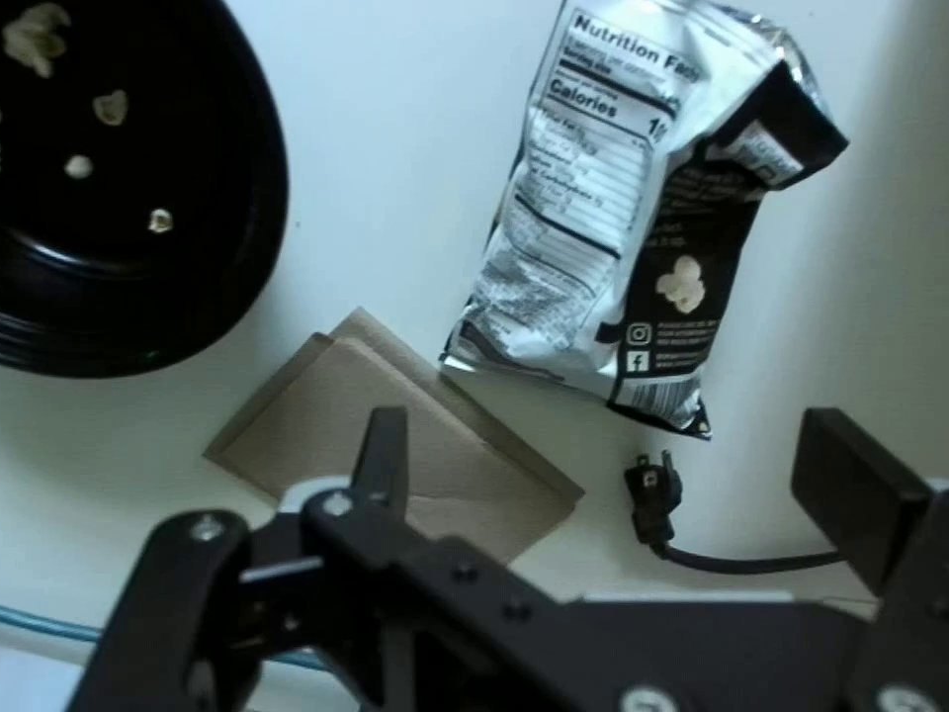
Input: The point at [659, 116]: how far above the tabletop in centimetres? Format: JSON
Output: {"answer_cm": 5.6}
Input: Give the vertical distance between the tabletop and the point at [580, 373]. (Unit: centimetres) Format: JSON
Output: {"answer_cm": 5.3}
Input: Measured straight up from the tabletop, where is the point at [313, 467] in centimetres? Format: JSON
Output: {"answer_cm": 0.0}
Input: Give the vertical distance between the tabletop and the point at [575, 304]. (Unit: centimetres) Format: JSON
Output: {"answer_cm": 5.6}
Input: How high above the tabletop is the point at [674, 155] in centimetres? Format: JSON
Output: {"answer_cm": 5.9}
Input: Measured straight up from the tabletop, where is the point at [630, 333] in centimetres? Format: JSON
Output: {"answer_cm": 4.7}
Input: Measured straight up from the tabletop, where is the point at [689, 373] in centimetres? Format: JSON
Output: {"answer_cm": 4.2}
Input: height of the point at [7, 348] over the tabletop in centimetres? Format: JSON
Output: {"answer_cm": 5.1}
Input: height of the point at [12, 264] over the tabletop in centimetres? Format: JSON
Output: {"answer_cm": 1.6}
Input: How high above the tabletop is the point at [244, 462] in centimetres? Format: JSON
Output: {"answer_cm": 0.0}
